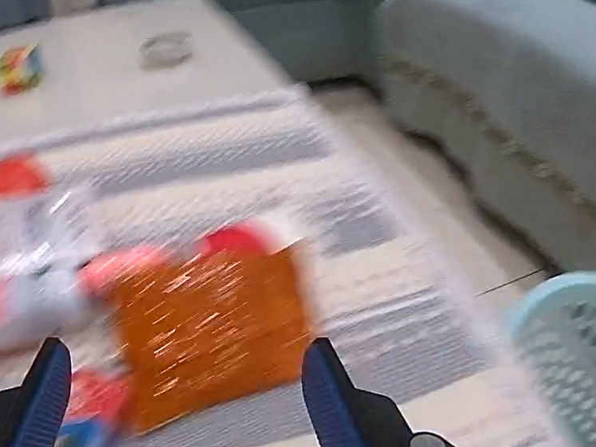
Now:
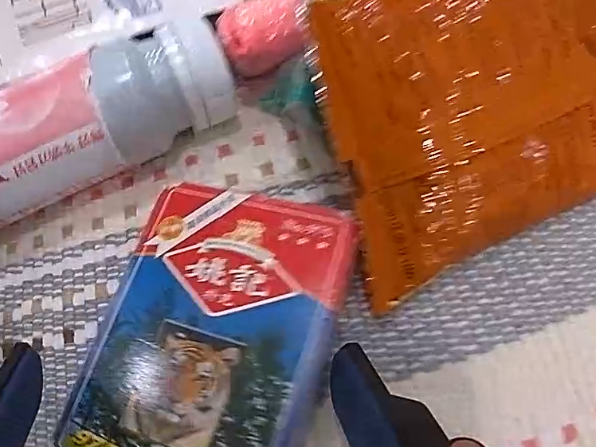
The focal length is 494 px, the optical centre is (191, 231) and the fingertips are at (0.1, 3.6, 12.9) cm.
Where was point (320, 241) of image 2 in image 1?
[110, 394]
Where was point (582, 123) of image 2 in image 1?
[277, 339]
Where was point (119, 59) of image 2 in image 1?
[24, 287]
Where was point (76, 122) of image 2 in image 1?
out of view
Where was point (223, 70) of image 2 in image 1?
[82, 299]
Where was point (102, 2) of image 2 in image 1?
[21, 244]
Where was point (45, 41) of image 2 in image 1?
out of view
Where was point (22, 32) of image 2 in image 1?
out of view
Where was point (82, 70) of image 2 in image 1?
[4, 289]
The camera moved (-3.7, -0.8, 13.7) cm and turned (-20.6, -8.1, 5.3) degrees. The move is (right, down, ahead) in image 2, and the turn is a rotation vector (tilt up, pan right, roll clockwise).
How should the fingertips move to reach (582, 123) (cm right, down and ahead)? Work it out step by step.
In image 1: (277, 339)
Lens distortion: too large to triangulate
Estimated depth ≈ 11.3 cm
Right of the camera ≈ 12.0 cm
Down from the camera ≈ -3.3 cm
From the fingertips = (right, down, depth) - fingertips = (12.0, -3.3, 11.3) - (0.1, 3.6, 12.9) = (11.9, -6.9, -1.6) cm
Would the fingertips close on that exact spot? no
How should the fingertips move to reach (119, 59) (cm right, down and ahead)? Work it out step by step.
In image 1: (24, 287)
Lens distortion: too large to triangulate
Estimated depth ≈ 15.1 cm
Right of the camera ≈ -2.3 cm
Down from the camera ≈ -5.6 cm
From the fingertips = (right, down, depth) - fingertips = (-2.3, -5.6, 15.1) - (0.1, 3.6, 12.9) = (-2.4, -9.2, 2.2) cm
Would the fingertips close on that exact spot? no
